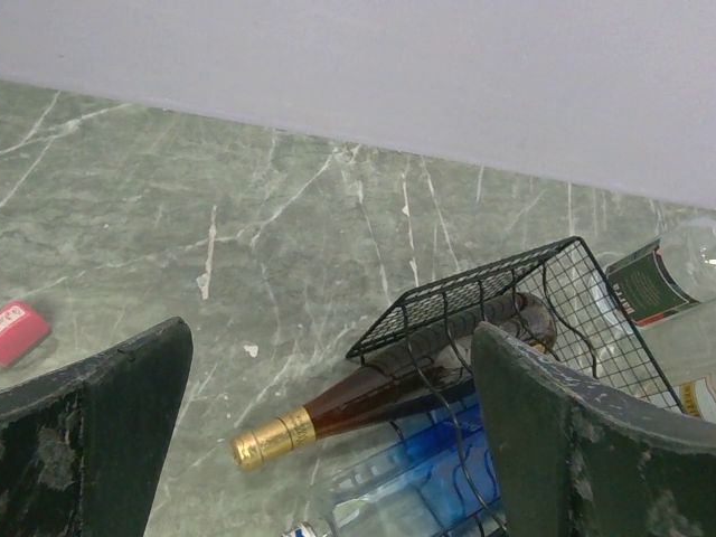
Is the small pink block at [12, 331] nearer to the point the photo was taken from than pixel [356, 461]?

Yes.

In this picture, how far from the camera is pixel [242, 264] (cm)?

47.7 centimetres.

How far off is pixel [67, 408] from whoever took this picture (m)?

0.083 metres.

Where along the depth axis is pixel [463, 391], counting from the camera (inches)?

17.2 inches.

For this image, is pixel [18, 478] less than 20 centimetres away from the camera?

Yes.

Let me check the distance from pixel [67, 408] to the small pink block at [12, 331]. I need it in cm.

32.8 centimetres.

